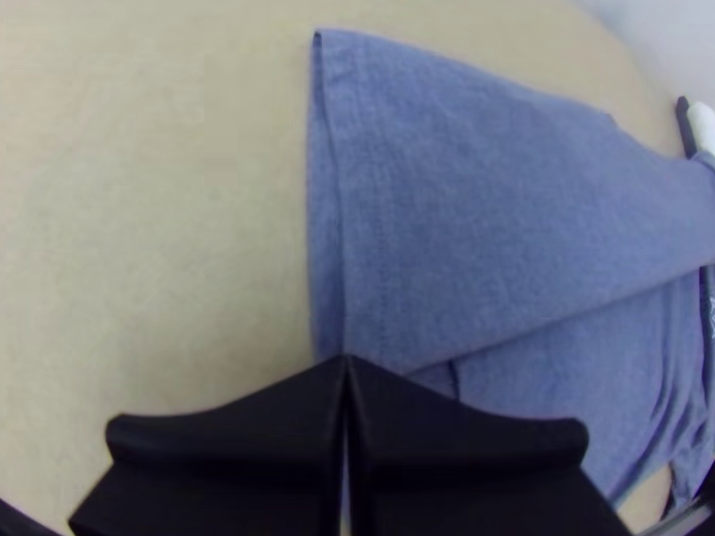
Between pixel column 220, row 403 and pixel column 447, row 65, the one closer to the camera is pixel column 220, row 403.
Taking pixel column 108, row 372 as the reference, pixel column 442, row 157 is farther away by 52 millimeters.
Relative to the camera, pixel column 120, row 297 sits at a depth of 104 millimeters.
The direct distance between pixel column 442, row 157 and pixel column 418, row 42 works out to 87 millimeters.
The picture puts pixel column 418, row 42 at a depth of 176 millimeters.
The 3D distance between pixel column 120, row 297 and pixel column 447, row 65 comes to 189 millimeters.
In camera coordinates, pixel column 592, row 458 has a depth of 149 millimeters.
